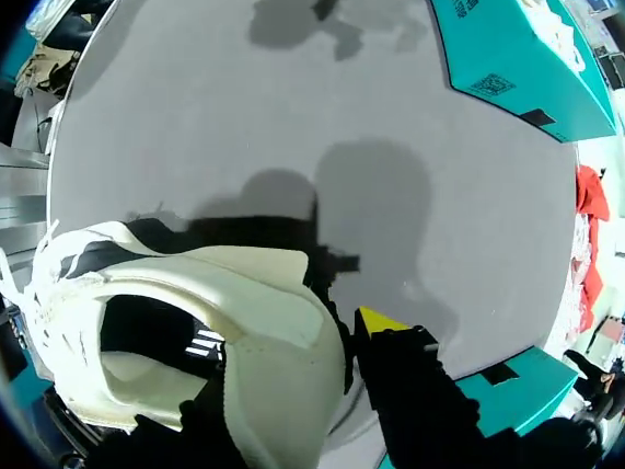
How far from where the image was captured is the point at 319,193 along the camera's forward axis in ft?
0.689

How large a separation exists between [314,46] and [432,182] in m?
0.193

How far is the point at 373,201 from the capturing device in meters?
0.212

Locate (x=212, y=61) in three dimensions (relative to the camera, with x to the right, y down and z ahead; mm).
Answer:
(-114, -187, 186)

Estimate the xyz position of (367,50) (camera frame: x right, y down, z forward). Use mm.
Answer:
(56, -199, 189)

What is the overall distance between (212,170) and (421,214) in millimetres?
211

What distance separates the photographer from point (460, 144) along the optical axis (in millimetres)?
206

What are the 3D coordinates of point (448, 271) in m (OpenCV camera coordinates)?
(0.151, 0.043, 0.226)

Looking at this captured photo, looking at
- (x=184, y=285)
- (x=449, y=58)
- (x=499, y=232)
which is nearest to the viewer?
(x=184, y=285)

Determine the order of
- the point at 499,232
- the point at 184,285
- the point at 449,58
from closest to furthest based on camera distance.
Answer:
the point at 184,285
the point at 449,58
the point at 499,232

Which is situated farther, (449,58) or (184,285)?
(449,58)

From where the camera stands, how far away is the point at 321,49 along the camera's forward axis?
18.8cm

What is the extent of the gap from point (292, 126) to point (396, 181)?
113 millimetres

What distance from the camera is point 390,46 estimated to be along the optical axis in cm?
18.8

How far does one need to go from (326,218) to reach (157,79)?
0.265 metres

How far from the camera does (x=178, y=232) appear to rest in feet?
0.690

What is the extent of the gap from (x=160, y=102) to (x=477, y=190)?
0.378m

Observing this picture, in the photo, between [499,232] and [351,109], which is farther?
[499,232]

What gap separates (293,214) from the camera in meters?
0.212

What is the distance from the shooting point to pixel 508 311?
0.241 meters

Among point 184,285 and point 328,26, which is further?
point 328,26

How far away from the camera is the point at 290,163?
20.5cm

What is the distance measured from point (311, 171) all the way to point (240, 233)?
88 millimetres
